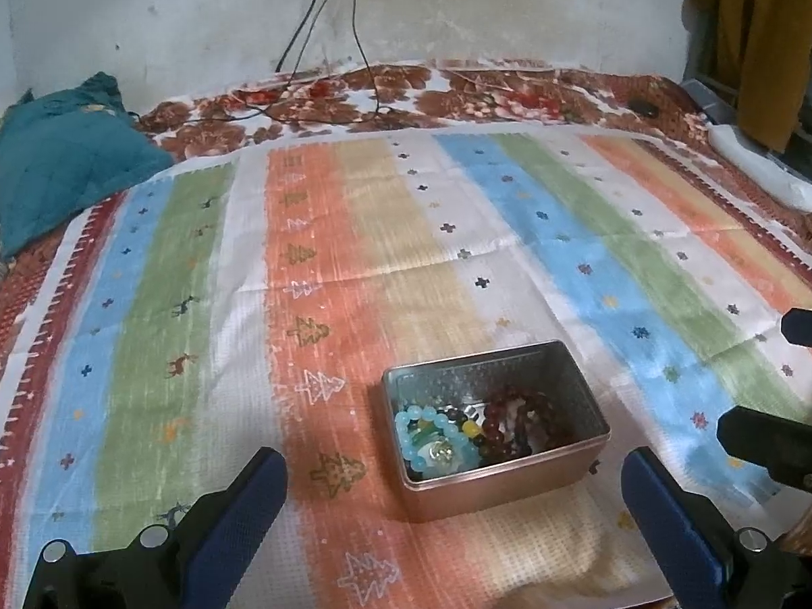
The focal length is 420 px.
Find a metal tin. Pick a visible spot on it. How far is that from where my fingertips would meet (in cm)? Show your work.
Where the fingertips would meet: at (453, 446), depth ~ 13.1 cm
Metal tin: at (545, 368), depth ~ 32.6 cm
Ahead = object depth - fingertip depth = 32.6 - 13.1 = 19.5 cm
Right of the fingertips ~ 7.4 cm
Down from the fingertips ~ -1.0 cm
Straight-line distance = sqrt(ahead**2 + right**2 + down**2) = sqrt(19.5**2 + 7.4**2 + (-1.0)**2) = 20.9 cm
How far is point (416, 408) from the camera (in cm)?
31.9
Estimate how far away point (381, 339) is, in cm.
38.3
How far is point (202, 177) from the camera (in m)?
0.586
